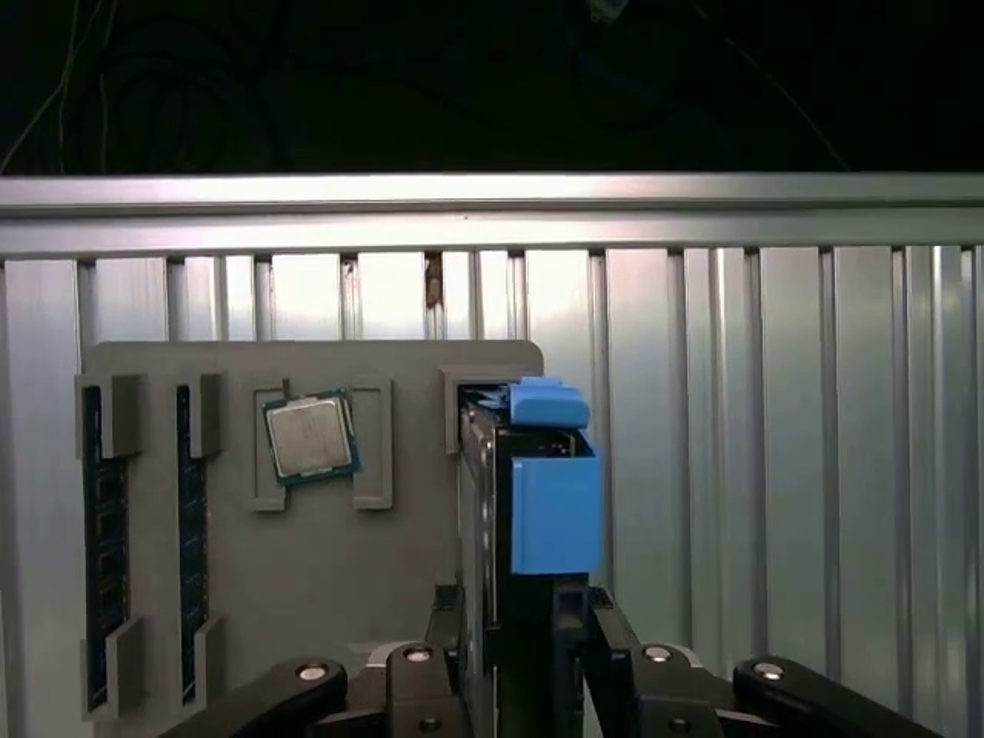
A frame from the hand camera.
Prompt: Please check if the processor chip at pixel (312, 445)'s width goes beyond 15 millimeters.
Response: Yep.

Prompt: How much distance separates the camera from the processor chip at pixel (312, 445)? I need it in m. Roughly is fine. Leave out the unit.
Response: 0.27

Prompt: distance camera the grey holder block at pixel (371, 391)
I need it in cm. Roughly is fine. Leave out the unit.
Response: 28

